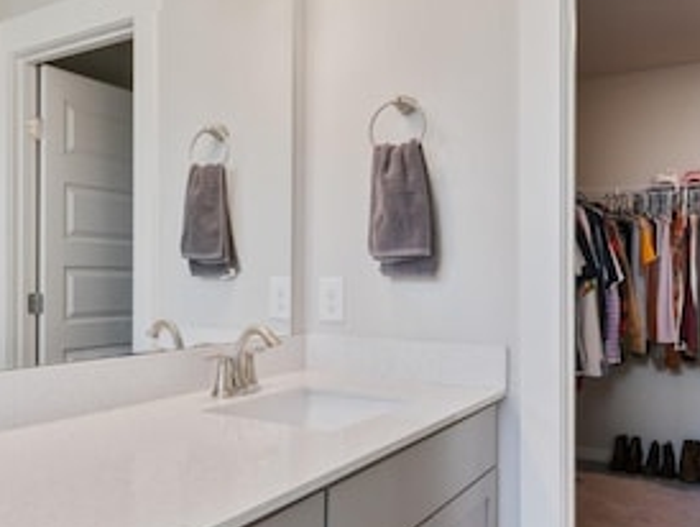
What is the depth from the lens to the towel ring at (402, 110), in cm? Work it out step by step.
Edges: (368, 120), (427, 120)
Real size across the view ≈ 14.9 cm
Apparent size = 427 − 368 = 59 px
Focal length ≈ 710 px
Distance from the camera = focal length × real size ÷ apparent size = 710 × 14.9 ÷ 59 = 179.3 cm
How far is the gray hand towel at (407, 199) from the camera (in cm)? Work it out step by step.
Edges: (403, 141), (402, 275)
Real size across the view ≈ 33.1 cm
Apparent size = √((403 − 402)² + (275 − 141)²) = 134 px
Distance from the camera = focal length × real size ÷ apparent size = 710 × 33.1 ÷ 134 = 175.4 cm
